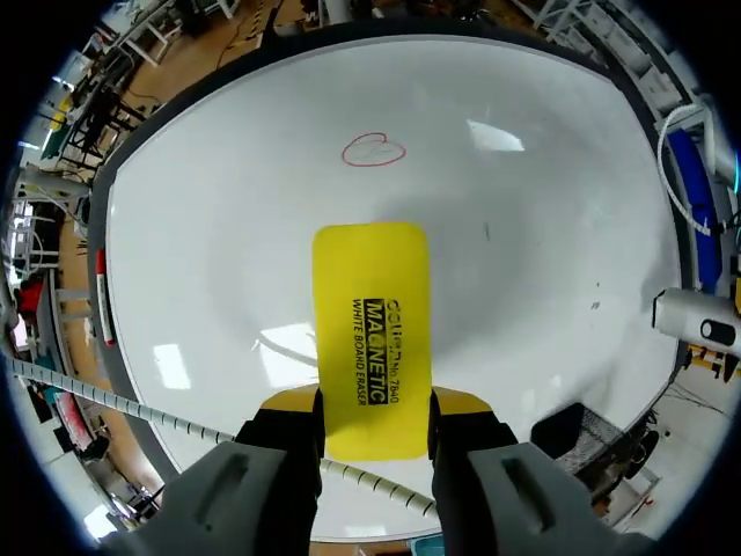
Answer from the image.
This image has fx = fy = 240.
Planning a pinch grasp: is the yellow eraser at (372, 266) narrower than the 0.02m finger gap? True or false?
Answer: false
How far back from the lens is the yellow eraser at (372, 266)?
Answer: approximately 9.0cm
